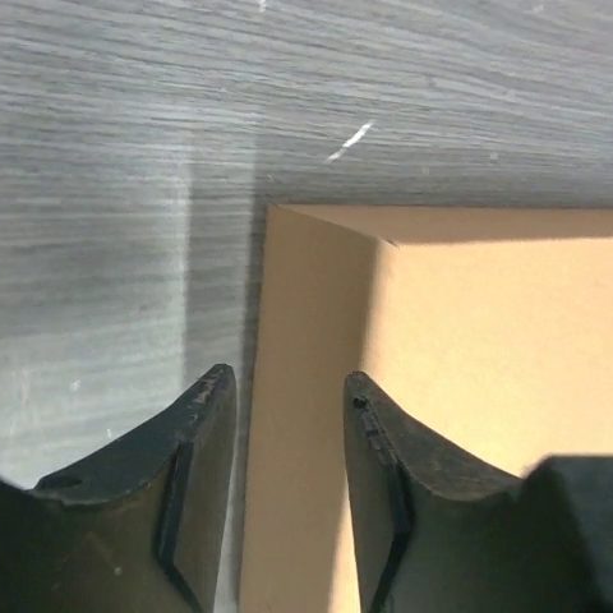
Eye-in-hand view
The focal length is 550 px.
From the hand's current position, the box at <528, 319> is to the right.
Projected onto the approach axis, the distance from the fingertips to the box at <528, 319> comes to 0.040 meters.
